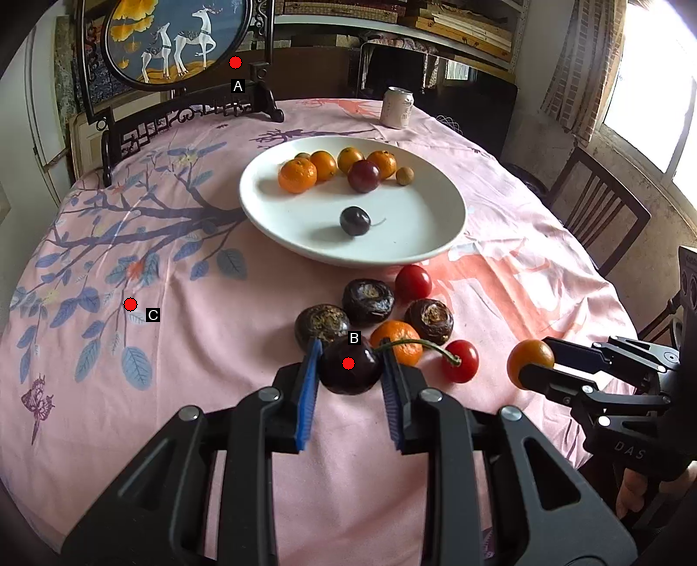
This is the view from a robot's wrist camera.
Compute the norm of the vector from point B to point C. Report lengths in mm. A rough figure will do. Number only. 214
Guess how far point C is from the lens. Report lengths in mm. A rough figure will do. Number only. 184
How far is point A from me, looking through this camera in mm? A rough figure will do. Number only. 803
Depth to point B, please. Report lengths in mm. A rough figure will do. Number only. 106
